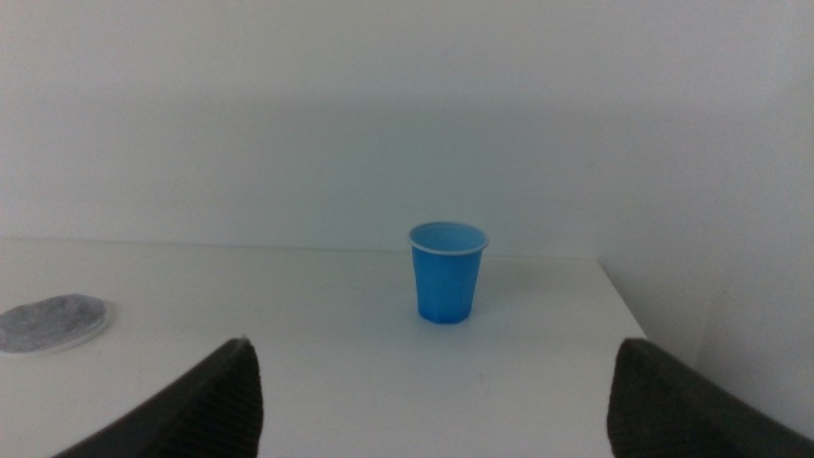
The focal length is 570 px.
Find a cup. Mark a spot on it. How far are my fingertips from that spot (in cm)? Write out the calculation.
Where the fingertips would meet: pixel (434, 387), depth ≈ 11.9 cm
Cup: pixel (448, 243), depth ≈ 52.9 cm
Ahead = object depth - fingertip depth = 52.9 - 11.9 = 41.0 cm
Right of the fingertips ≈ 3.9 cm
Down from the fingertips ≈ -2.1 cm
Distance = sqrt(ahead^2 + right^2 + down^2) = sqrt(41.0^2 + 3.9^2 + (-2.1)^2) = 41.2 cm
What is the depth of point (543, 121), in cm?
60.6
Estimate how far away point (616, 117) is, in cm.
60.4
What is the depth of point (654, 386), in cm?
10.0
